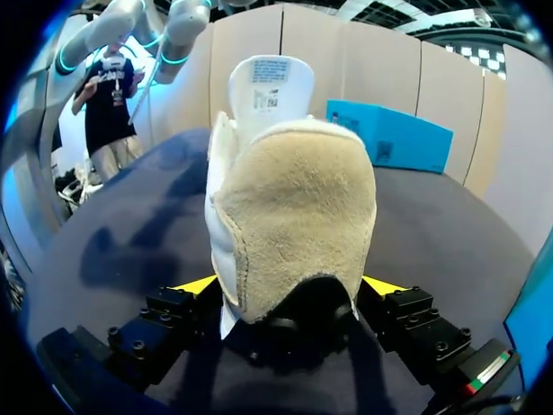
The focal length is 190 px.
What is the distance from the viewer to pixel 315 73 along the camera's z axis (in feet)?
4.483

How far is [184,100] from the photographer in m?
1.604

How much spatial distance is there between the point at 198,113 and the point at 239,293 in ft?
6.935

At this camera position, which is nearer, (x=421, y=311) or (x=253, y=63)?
(x=421, y=311)

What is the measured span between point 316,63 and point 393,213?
1.708 metres

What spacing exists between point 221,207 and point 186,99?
2135 mm

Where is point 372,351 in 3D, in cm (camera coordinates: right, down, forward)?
(6.3, 9.8, 8.9)

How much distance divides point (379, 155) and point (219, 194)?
0.419 meters

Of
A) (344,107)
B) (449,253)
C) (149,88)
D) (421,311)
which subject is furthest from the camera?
(149,88)

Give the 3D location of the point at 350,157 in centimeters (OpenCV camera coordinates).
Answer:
(2.4, -1.7, 5.7)

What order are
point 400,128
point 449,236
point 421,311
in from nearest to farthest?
1. point 421,311
2. point 449,236
3. point 400,128

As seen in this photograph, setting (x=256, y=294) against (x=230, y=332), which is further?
(x=230, y=332)

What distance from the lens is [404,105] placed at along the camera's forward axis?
1.376 meters

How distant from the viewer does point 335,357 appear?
89mm

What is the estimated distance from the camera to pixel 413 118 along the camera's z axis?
1.062 ft

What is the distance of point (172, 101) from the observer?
1566 mm

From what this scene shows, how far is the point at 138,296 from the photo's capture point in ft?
0.389

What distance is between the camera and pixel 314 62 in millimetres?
1309

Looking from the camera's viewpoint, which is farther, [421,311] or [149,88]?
[149,88]

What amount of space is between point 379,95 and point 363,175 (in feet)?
6.511

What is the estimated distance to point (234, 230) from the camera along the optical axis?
2.48 inches

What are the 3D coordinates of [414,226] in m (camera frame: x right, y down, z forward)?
(0.182, 0.025, 0.203)
